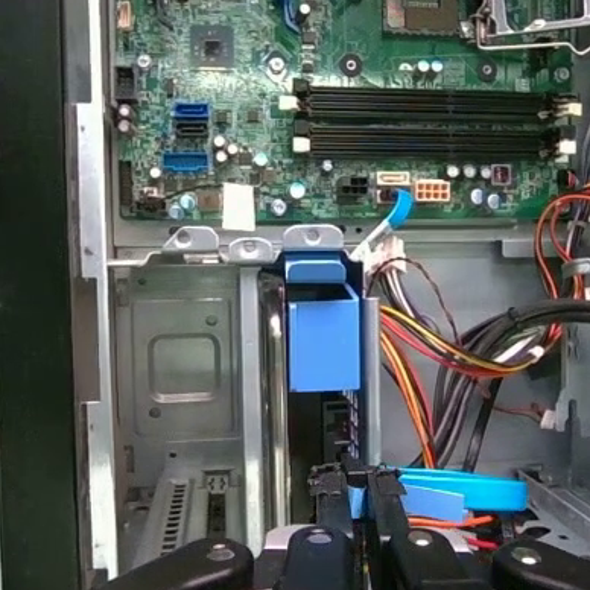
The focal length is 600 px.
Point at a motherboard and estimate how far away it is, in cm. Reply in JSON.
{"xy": [298, 64], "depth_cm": 31.1}
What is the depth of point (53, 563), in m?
0.15
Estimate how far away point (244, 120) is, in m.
0.31
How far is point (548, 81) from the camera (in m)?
0.33
